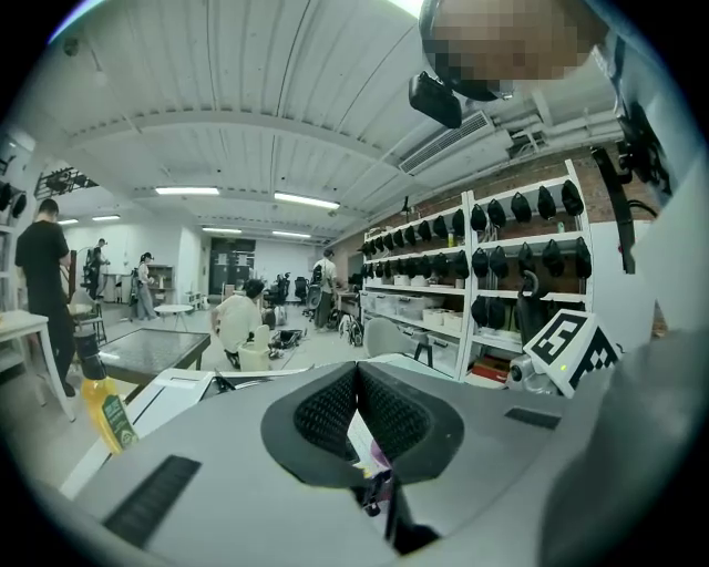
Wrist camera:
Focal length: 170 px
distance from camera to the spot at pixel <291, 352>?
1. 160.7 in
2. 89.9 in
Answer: 2.
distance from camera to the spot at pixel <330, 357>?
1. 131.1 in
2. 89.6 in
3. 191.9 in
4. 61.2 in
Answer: 2.
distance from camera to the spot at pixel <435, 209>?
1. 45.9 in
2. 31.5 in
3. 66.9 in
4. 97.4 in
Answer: 4.
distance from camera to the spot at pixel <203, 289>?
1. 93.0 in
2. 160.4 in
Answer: 2.
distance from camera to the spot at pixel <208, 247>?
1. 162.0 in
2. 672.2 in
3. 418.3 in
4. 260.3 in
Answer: 1.
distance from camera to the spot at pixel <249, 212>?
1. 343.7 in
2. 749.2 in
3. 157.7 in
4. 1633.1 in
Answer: 3.
